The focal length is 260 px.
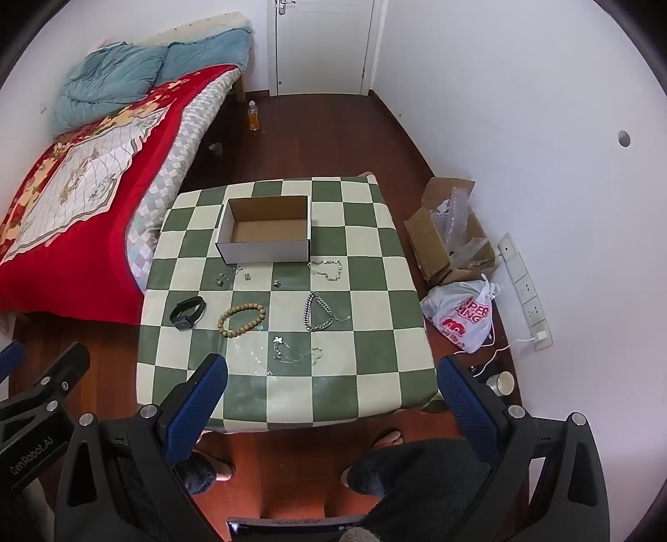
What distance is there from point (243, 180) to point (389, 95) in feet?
4.583

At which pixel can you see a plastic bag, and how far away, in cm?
[463, 317], 79.0 cm

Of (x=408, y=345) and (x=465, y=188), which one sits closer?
(x=408, y=345)

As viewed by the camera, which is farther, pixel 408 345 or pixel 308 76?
pixel 308 76

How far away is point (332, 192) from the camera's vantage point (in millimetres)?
620

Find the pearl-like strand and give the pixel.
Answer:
(327, 269)

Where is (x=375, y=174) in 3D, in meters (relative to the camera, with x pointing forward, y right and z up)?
(1.357, 0.247, 0.622)

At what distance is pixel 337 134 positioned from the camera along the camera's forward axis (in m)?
1.547

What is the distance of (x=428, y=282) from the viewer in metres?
0.978

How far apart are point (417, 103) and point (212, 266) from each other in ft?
5.127

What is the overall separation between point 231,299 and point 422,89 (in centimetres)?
158.3

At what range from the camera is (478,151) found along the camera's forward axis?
0.877 meters

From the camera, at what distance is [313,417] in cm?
37.8

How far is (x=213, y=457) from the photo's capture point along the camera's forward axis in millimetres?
649

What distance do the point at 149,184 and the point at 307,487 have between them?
1.058 m

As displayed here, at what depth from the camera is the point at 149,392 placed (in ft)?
1.180

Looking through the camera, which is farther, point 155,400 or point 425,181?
point 425,181

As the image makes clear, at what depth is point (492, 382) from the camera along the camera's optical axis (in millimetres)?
763

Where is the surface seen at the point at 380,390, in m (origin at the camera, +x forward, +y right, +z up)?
(0.407, 0.083, -0.181)
